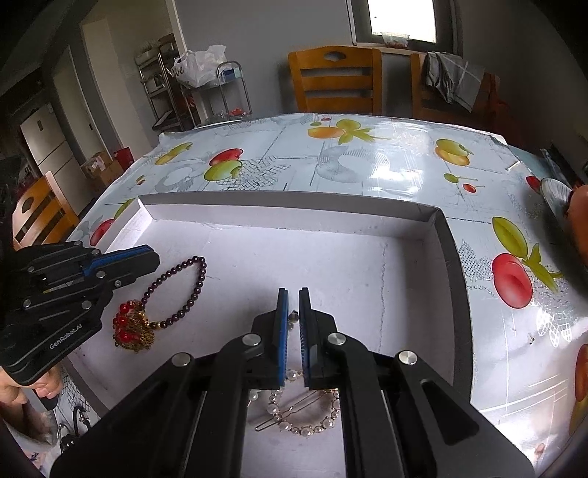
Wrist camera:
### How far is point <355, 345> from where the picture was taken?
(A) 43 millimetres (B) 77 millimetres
B

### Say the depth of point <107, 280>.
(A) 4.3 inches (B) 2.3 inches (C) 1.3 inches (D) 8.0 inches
A

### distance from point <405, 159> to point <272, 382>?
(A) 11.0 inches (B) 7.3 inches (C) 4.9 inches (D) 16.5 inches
A

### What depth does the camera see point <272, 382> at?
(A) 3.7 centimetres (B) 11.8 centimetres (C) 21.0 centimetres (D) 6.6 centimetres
D

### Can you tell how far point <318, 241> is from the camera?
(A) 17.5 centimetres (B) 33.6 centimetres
A

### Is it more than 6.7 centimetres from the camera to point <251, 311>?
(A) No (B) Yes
B

